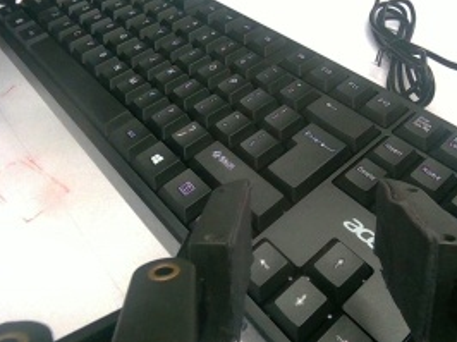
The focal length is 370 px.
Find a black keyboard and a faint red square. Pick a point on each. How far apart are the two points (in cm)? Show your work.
Black keyboard: at (210, 105), depth: about 18.7 cm
Faint red square: at (23, 186), depth: about 18.7 cm
Gap in the image plane: about 10.3 cm
Depth gap = 18.7 - 18.7 = 0.0 cm
Total distance = sqrt(gap in the image plane^2 + depth gap^2) = sqrt(10.3^2 + 0.0^2) = 10.3 cm
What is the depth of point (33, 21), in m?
0.26
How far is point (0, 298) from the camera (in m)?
0.15
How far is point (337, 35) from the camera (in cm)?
26.4
